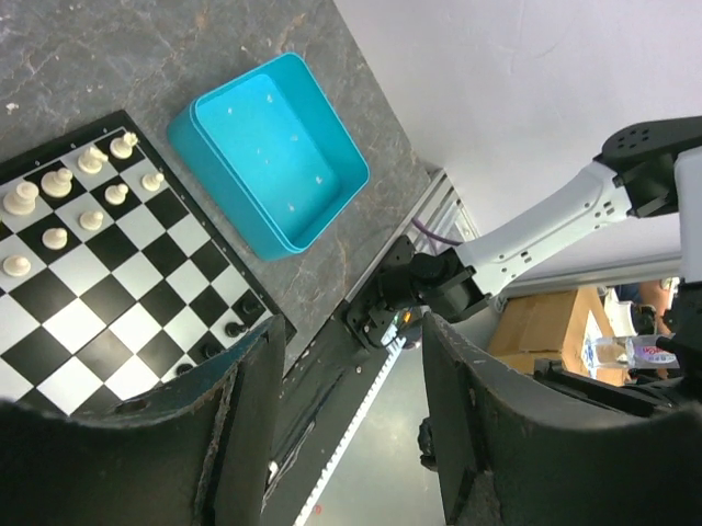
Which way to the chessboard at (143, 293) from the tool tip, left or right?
left
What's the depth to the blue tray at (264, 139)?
I'd estimate 52.0 cm.
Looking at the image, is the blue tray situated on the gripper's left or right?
That's left.
